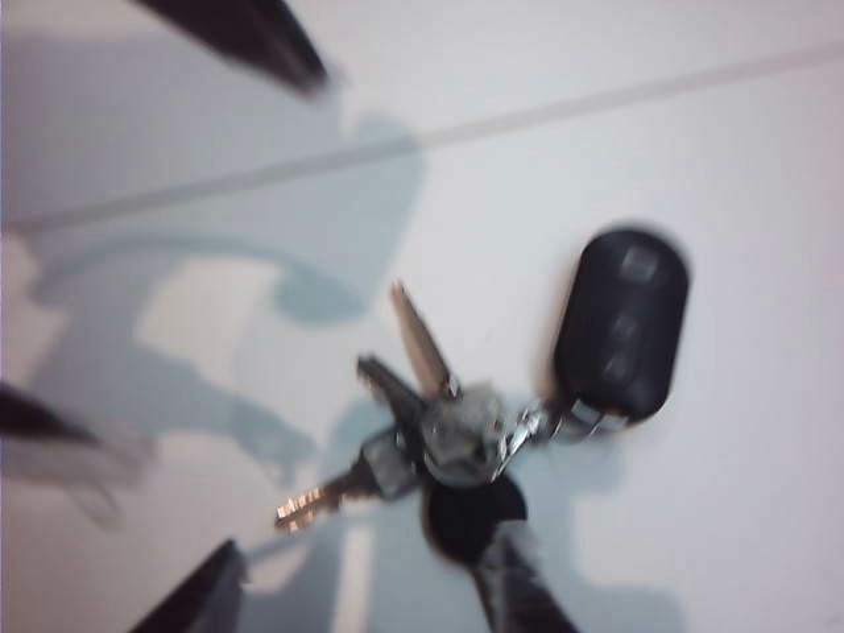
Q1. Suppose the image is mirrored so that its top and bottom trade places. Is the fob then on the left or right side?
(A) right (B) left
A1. A

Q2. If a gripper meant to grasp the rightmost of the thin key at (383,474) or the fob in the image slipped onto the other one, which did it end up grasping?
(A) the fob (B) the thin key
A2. B

